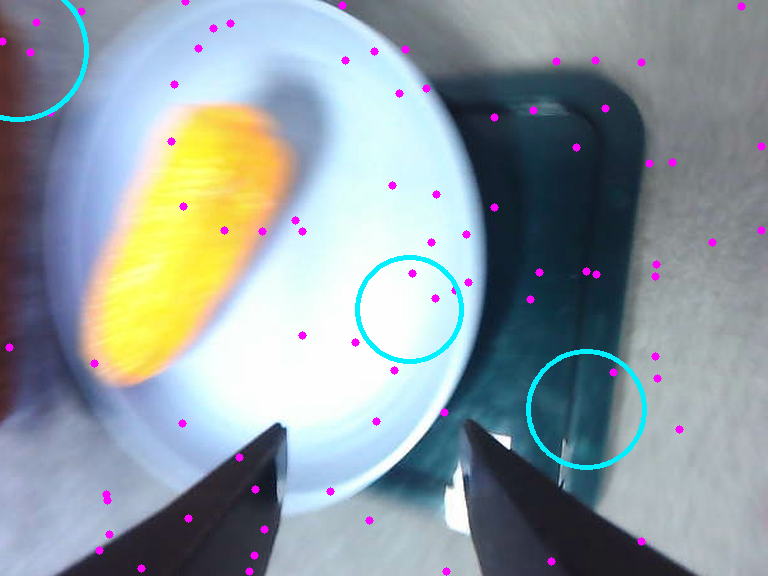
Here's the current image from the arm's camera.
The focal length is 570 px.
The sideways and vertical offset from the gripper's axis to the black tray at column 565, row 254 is 6 cm right and 2 cm up.
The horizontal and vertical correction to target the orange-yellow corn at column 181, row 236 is 7 cm left and 2 cm up.
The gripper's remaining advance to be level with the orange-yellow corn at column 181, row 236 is 10 cm.
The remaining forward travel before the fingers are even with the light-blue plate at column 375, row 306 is 10 cm.
